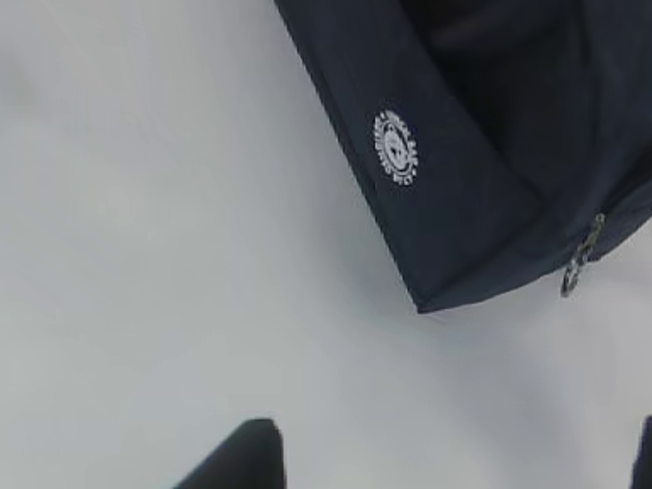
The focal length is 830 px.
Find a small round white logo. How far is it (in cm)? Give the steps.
Pixel: (394, 141)
Edge pixels: (379, 113), (412, 180)
Apparent size = √((412 − 379)² + (180 − 113)²) = 75 px
Actual size ≈ 3.3 cm
Distance = focal length × actual size ÷ apparent size = 830 × 3.3 ÷ 75 = 36.5 cm
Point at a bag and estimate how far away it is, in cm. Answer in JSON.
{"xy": [537, 55], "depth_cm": 28.8}
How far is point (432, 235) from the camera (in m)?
0.376
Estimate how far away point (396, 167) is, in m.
0.377
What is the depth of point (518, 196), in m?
0.319
